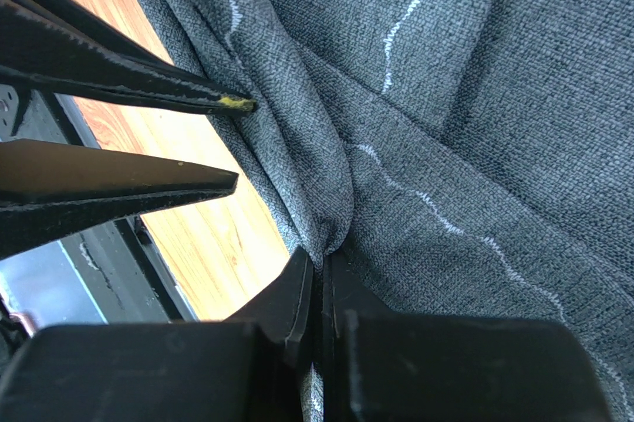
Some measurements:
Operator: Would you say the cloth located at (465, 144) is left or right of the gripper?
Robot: right
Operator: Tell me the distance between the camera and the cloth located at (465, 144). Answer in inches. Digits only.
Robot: 4.5
